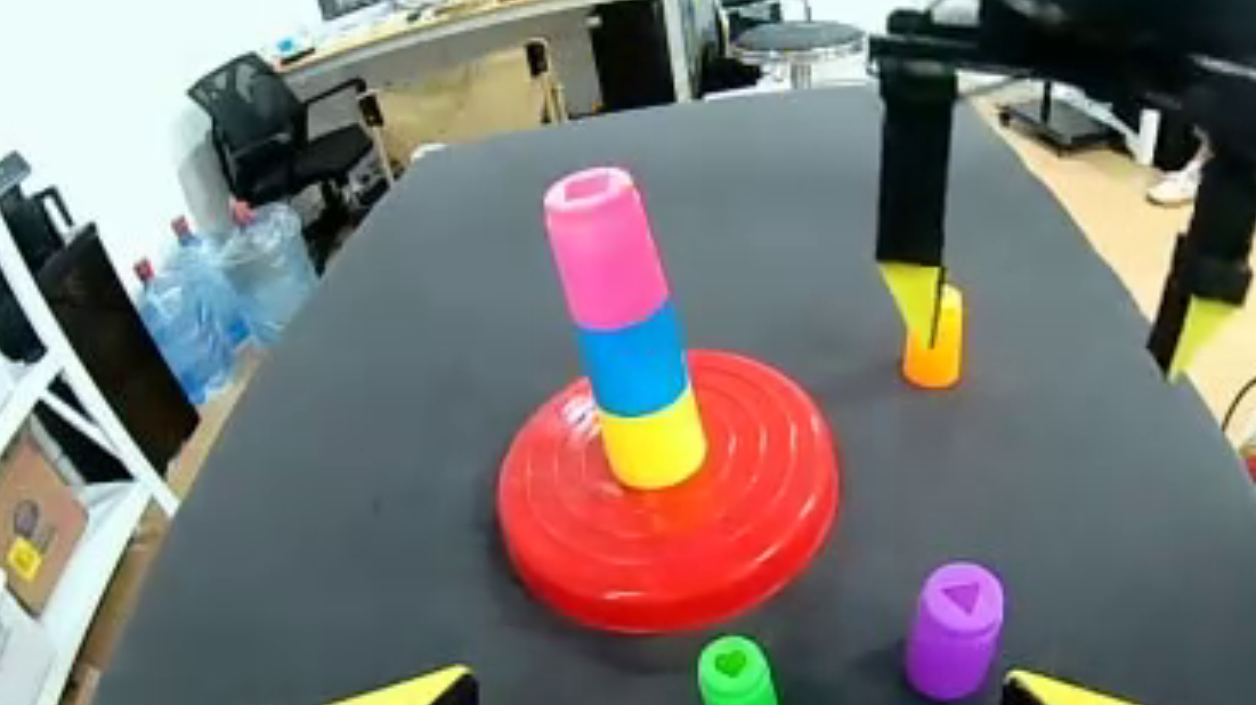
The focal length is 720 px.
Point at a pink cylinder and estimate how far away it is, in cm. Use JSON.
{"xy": [590, 213], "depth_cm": 25.1}
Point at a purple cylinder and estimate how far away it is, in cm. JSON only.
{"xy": [956, 627], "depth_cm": 23.6}
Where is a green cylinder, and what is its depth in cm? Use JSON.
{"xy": [737, 669], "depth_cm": 24.4}
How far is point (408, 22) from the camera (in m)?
2.09
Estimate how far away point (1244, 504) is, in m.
0.31
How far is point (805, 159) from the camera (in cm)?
65.1
